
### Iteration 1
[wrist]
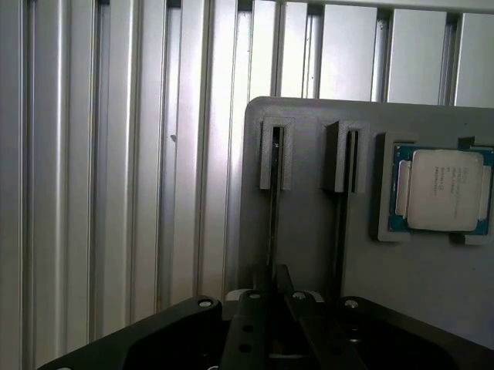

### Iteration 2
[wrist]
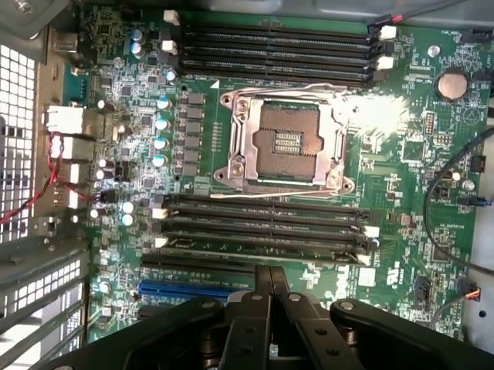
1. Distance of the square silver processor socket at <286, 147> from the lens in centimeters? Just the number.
22
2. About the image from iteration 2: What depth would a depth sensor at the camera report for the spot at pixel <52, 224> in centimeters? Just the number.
21
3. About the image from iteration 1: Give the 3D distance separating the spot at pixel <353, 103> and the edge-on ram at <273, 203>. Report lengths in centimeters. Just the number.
7
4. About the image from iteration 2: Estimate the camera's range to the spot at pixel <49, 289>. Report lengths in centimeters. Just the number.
19
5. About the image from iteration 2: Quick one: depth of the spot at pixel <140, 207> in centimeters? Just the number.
23
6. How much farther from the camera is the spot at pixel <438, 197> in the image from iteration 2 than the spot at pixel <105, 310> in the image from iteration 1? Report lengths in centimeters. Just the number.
4
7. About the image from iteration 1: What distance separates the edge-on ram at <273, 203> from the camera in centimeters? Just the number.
16
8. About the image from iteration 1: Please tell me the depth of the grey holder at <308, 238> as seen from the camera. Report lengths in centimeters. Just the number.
17
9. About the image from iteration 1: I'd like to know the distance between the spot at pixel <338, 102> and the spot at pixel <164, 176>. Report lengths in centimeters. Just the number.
11
